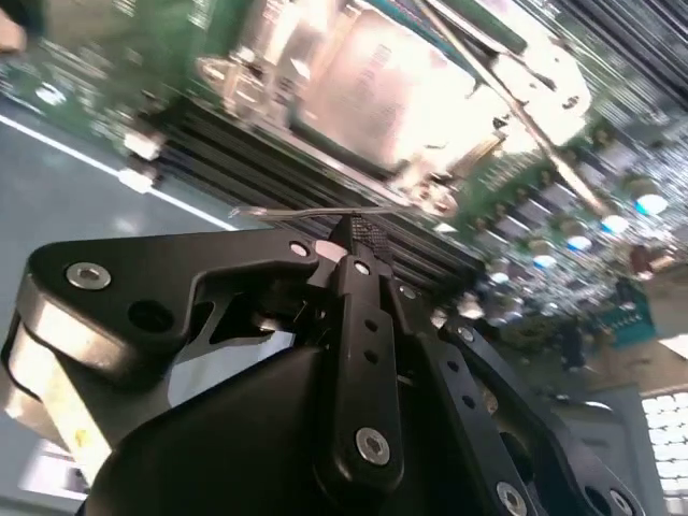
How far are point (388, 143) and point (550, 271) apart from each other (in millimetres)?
97

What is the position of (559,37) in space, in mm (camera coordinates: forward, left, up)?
(108, -55, 57)

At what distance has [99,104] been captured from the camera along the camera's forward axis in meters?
0.156

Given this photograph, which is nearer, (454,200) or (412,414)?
(412,414)

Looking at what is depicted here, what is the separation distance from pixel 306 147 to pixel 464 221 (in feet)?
0.225

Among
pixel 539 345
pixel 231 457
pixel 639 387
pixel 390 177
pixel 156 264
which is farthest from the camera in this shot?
pixel 539 345

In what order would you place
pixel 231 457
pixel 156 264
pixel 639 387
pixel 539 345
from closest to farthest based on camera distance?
pixel 231 457
pixel 156 264
pixel 639 387
pixel 539 345

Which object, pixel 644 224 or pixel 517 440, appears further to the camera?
pixel 644 224

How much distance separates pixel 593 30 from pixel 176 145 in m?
0.135

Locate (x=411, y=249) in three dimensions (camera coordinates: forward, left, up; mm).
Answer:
(187, -30, 3)

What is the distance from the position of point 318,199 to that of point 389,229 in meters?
0.032

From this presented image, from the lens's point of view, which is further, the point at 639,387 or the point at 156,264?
the point at 639,387

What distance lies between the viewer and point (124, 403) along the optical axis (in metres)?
0.065

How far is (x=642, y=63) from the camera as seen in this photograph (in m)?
0.109

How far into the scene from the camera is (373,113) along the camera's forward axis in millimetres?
129

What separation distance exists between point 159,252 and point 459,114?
92 millimetres

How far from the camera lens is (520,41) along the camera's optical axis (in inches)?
4.34

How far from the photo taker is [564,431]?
96mm

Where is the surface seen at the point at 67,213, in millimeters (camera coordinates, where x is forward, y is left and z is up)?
(158, 104, 17)

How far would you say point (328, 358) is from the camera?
8.4 centimetres

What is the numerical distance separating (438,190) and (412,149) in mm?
22

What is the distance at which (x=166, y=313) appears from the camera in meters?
0.072

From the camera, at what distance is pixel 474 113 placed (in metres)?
0.124
